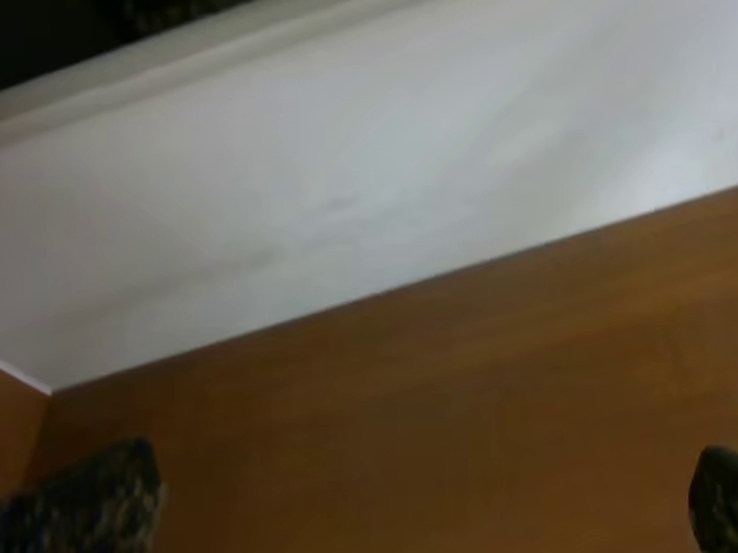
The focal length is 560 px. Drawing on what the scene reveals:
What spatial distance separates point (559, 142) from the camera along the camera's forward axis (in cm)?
60.9

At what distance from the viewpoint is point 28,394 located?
32.75 inches

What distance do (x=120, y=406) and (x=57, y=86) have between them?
1.437 ft

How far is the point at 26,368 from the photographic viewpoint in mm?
820

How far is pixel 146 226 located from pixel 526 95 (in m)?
0.439

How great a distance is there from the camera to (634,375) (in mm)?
578

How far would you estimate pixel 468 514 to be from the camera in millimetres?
554

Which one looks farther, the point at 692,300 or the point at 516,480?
the point at 692,300

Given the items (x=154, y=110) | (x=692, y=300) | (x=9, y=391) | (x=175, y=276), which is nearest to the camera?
(x=154, y=110)

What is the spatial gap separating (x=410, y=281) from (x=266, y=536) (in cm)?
35.3

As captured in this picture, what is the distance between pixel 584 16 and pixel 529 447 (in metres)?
0.434

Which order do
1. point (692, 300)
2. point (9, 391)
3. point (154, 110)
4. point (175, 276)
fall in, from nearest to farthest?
point (154, 110), point (692, 300), point (175, 276), point (9, 391)

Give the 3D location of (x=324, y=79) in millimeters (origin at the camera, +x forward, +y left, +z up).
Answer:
(535, 41, 187)

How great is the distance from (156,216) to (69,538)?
1.987 ft

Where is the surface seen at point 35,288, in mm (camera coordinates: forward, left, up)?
(706, 392, -14)

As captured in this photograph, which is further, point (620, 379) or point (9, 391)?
point (9, 391)

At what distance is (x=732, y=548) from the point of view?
3.14 inches

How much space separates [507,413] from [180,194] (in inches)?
16.84

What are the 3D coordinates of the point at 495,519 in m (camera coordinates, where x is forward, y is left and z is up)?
(0.541, -0.126, -0.242)

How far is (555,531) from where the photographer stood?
0.515 metres

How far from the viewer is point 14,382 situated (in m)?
0.818

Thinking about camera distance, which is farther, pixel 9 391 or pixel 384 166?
pixel 9 391

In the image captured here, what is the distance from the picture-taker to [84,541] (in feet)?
0.264
